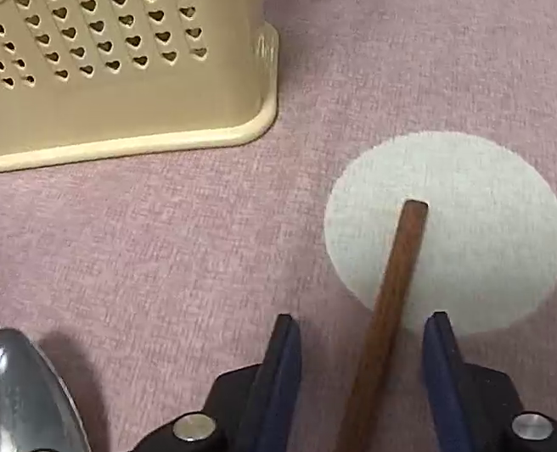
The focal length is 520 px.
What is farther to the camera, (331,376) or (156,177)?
(156,177)

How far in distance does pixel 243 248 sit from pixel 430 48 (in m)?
0.10

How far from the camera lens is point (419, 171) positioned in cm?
15.5

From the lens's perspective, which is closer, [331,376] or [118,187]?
[331,376]

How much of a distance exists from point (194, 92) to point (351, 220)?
0.201ft

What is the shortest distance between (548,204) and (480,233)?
0.083 feet

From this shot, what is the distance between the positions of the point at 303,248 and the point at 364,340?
0.03 metres

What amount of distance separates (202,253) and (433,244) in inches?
2.60

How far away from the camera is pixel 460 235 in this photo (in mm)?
142

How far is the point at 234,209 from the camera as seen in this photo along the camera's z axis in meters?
0.16

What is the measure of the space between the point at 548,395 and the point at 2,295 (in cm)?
16.4

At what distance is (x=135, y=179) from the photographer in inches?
6.67

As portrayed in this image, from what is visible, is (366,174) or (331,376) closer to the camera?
(331,376)

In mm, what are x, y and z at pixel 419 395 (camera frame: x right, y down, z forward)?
(34, 42, 121)

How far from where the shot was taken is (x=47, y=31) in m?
0.13

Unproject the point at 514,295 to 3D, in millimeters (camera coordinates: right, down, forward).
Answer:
(63, 19, 130)

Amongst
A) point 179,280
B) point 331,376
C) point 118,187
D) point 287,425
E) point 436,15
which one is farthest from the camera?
point 436,15

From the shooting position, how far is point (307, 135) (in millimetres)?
169

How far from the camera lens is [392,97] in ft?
0.57

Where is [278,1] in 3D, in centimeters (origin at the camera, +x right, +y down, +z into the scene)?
(-0.2, -9.7, 21.1)

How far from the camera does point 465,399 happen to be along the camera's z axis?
0.277 feet

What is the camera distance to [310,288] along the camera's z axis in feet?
0.46

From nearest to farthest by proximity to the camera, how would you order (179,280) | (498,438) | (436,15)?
(498,438), (179,280), (436,15)
